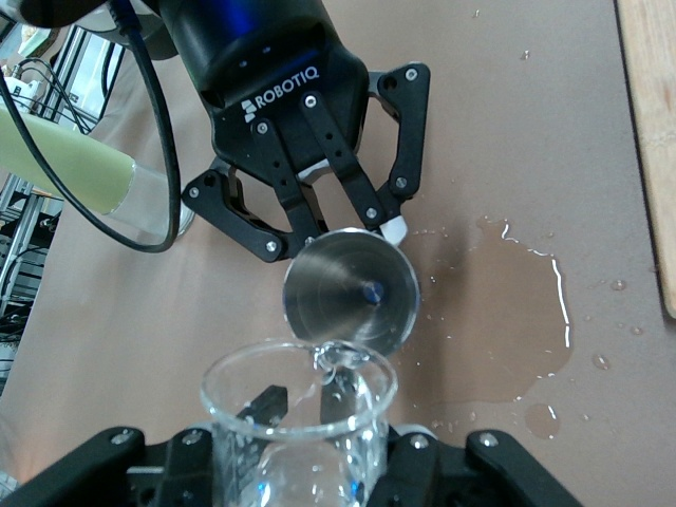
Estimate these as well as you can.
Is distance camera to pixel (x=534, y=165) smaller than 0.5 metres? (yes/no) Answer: Yes
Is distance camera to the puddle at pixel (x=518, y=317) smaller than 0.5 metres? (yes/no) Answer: Yes
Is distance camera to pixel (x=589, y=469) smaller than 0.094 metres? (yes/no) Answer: No
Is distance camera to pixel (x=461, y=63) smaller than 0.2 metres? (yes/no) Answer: No
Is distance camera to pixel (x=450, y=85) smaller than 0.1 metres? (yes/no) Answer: No
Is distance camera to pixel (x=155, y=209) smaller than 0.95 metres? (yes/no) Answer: Yes
